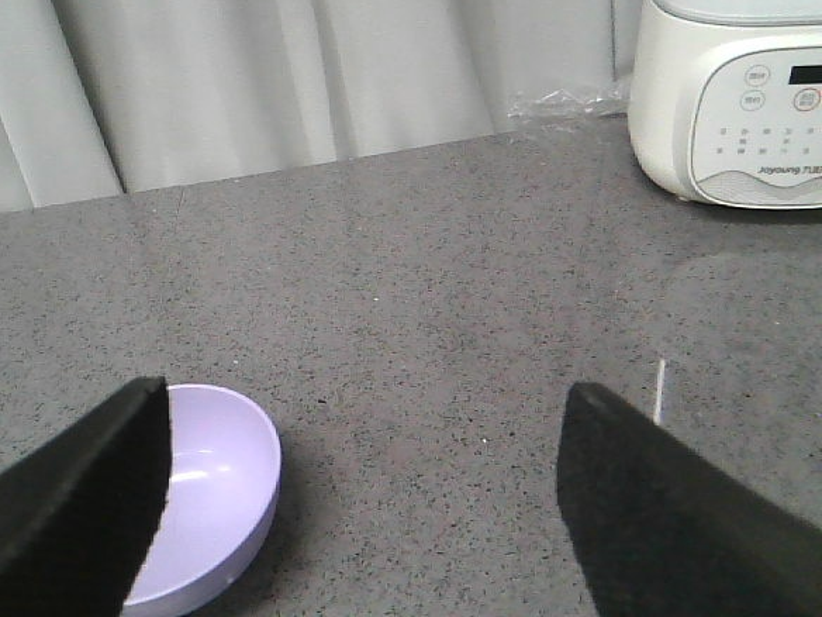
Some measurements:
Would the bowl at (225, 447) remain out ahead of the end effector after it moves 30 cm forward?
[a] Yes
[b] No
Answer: [b]
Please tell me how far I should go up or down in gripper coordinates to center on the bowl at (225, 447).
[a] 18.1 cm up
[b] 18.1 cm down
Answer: [b]
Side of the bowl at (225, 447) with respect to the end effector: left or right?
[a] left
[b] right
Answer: [a]
